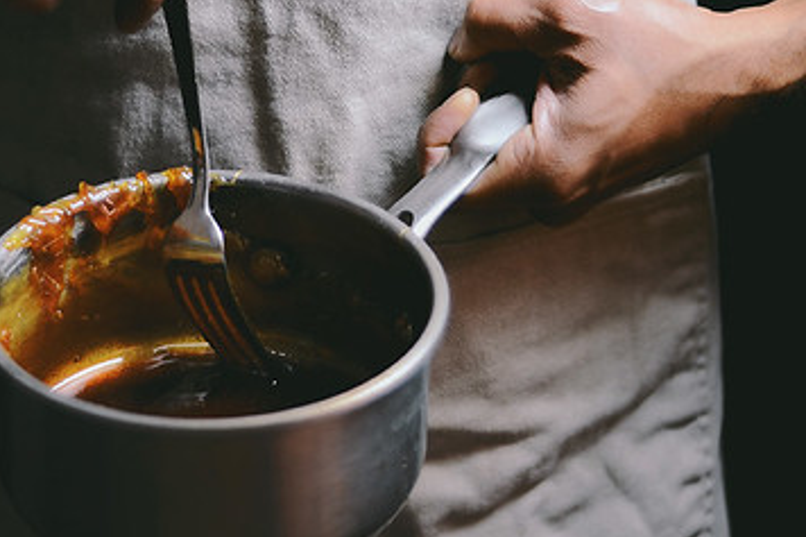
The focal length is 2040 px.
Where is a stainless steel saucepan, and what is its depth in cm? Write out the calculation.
Pixel: (220, 458)
Edge pixels: (3, 476), (524, 118)
Apparent span = √((524 − 3)² + (476 − 118)²) = 632 px
Actual span ≈ 19.3 cm
Depth = focal length × actual span ÷ apparent span = 2040 × 19.3 ÷ 632 = 62.3 cm
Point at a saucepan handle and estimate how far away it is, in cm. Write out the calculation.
Pixel: (462, 162)
Edge pixels: (406, 225), (519, 98)
Apparent span = √((519 − 406)² + (225 − 98)²) = 170 px
Actual span ≈ 6.0 cm
Depth = focal length × actual span ÷ apparent span = 2040 × 6.0 ÷ 170 = 72.0 cm
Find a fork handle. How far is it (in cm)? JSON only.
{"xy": [184, 50], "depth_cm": 68.1}
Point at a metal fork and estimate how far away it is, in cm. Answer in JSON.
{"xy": [195, 218], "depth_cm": 68.8}
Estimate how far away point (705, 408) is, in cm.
88.1
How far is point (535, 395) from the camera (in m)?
0.829
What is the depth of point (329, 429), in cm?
59.1
